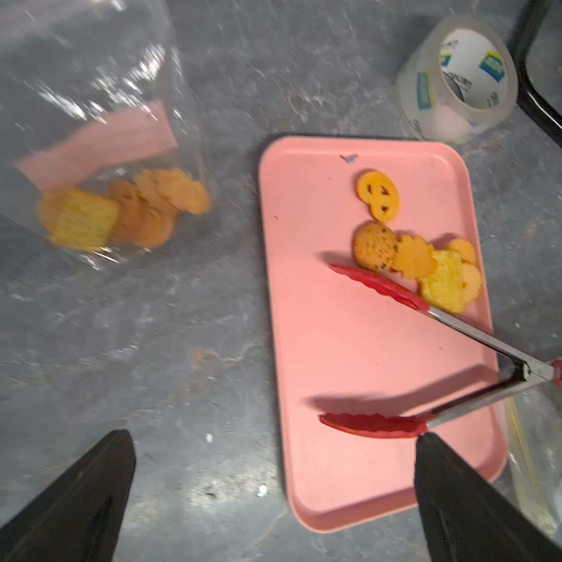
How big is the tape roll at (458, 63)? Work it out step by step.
Physical size ≈ 9.9 cm
Edges: (418, 48), (495, 124)
Apparent size = √((495 - 418)² + (124 - 48)²) = 108 px
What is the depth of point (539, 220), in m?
0.359
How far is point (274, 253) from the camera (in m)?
0.272
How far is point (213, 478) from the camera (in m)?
0.243
